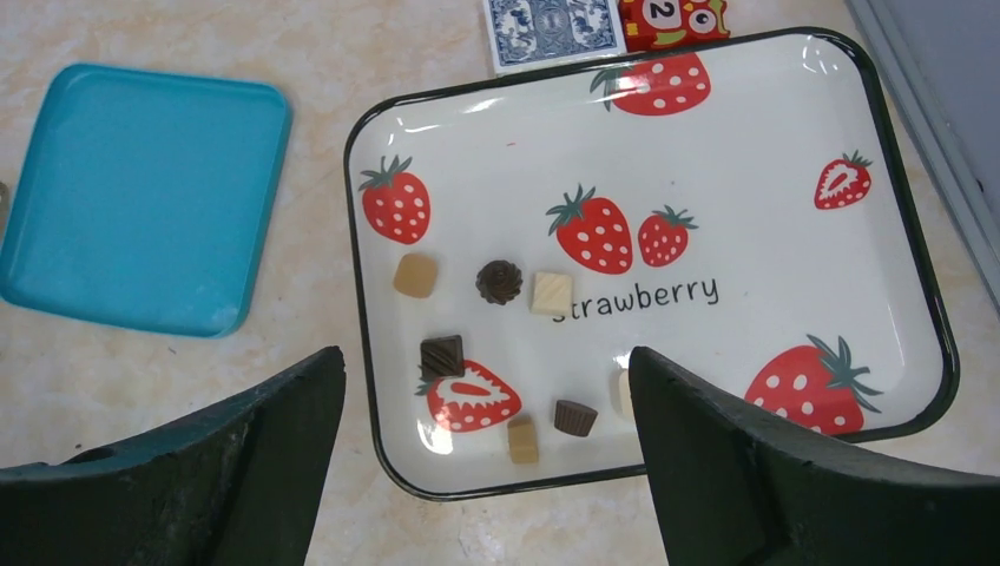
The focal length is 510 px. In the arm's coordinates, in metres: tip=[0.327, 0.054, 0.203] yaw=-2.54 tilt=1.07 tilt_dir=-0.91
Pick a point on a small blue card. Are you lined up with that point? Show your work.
Small blue card: at (546, 32)
Spot straight below the gripper: (519, 375)
Offset right in the image ≈ 0.020 m
Offset up in the image ≈ 0.231 m
Image right, in the arm's axes = (cos(yaw), sin(yaw)) = (cos(-2.54), sin(-2.54)) = (-0.824, -0.566)
Image up, in the arm's axes = (-sin(yaw), cos(yaw)) = (0.566, -0.824)
Move = offset right × image right + offset up × image up = 0.020 × (-0.824, -0.566) + 0.231 × (0.566, -0.824) = (0.114, -0.202) m
Goal = tip + move = (0.327, 0.054) + (0.114, -0.202) = (0.441, -0.148) m
Length of the move = √(0.114² + (-0.202)²) = 0.232 m
Lined up (within 0.02 m)? 0.232 ≥ 0.02, so no
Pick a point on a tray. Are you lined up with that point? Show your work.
Tray: at (796, 271)
Spot straight below the gripper: (519, 375)
Offset right in the image ≈ 0.179 m
Offset up in the image ≈ 0.066 m
Image right, in the arm's axes = (cos(yaw), sin(yaw)) = (cos(-2.54), sin(-2.54)) = (-0.824, -0.566)
Image up, in the arm's axes = (-sin(yaw), cos(yaw)) = (0.566, -0.824)
Move = offset right × image right + offset up × image up = 0.179 × (-0.824, -0.566) + 0.066 × (0.566, -0.824) = (-0.110, -0.156) m
Goal = tip + move = (0.327, 0.054) + (-0.110, -0.156) = (0.217, -0.102) m
Length of the move = √((-0.110)² + (-0.156)²) = 0.191 m
Lined up (within 0.02 m)? 0.191 ≥ 0.02, so no
